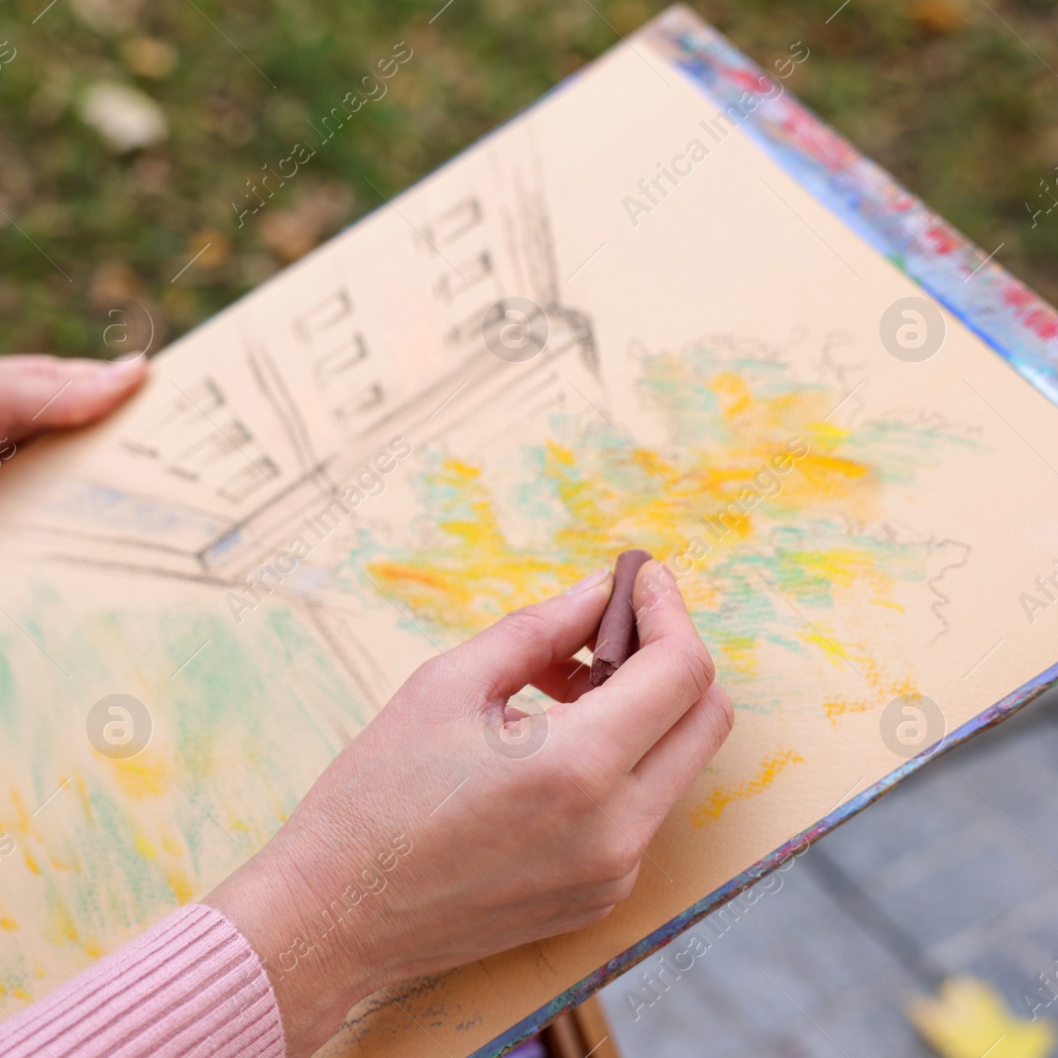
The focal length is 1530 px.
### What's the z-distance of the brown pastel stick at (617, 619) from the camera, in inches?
18.1 in

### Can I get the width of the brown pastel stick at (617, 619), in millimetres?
11 mm

